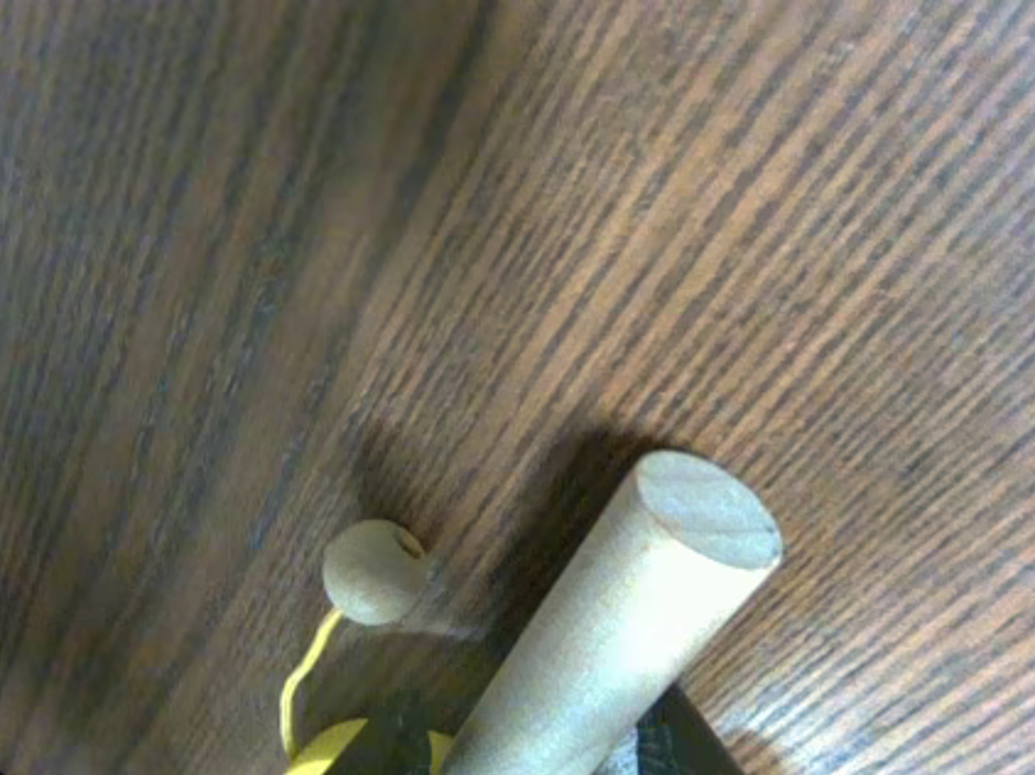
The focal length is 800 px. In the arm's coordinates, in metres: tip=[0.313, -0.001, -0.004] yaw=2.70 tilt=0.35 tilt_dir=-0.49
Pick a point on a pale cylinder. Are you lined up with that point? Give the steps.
Pale cylinder: at (675, 560)
Going straight down, the gripper lands at: (511, 730)
Offset right in the image ≈ 0.019 m
Offset up in the image ≈ 0.033 m
Image right, in the arm's axes = (cos(yaw), sin(yaw)) = (cos(2.70), sin(2.70)) = (-0.904, 0.427)
Image up, in the arm's axes = (-sin(yaw), cos(yaw)) = (-0.427, -0.904)
Move = offset right · image right + offset up · image up = 0.019 · (-0.904, 0.427) + 0.033 · (-0.427, -0.904) = (-0.031, -0.022) m
Target = tip + move = (0.313, -0.001) + (-0.031, -0.022) = (0.282, -0.023) m
Length of the move = √((-0.031)² + (-0.022)²) = 0.038 m
Lined up (within 0.02 m)? 0.038 ≥ 0.02, so no
